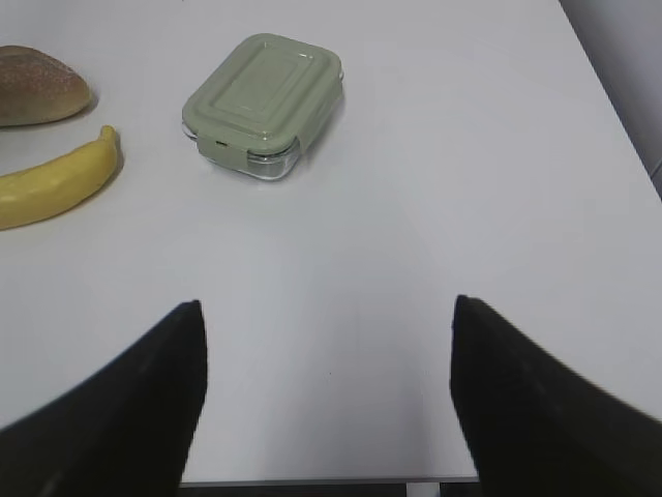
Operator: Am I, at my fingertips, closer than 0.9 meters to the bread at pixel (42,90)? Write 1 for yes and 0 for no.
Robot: 1
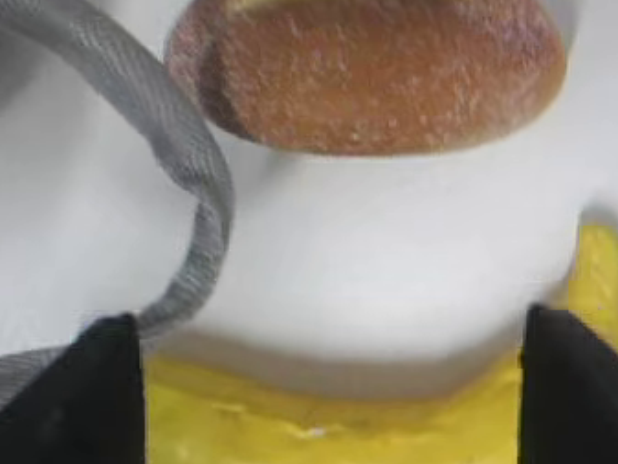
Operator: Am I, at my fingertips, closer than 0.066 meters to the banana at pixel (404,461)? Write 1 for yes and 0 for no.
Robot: 0
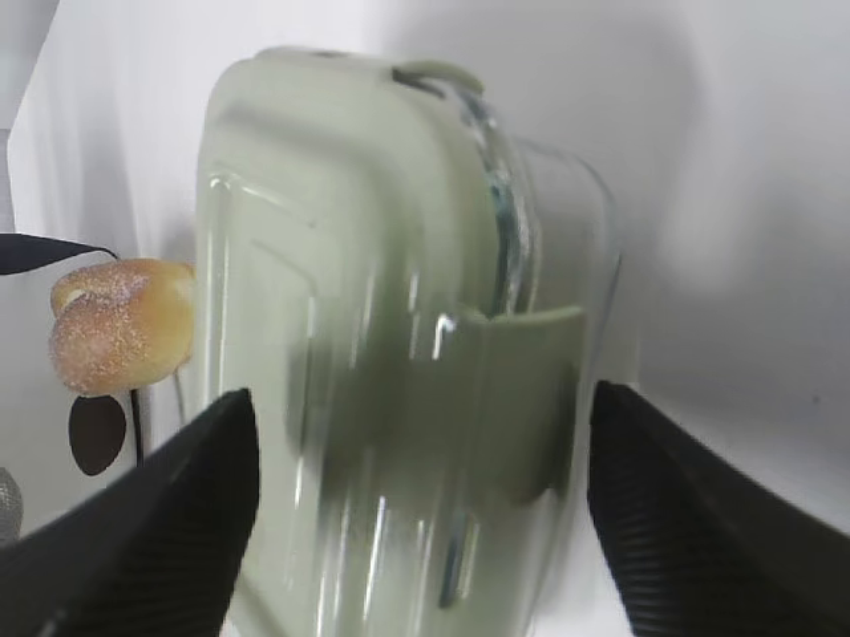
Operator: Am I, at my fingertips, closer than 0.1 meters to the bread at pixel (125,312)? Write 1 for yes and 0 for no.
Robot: 0
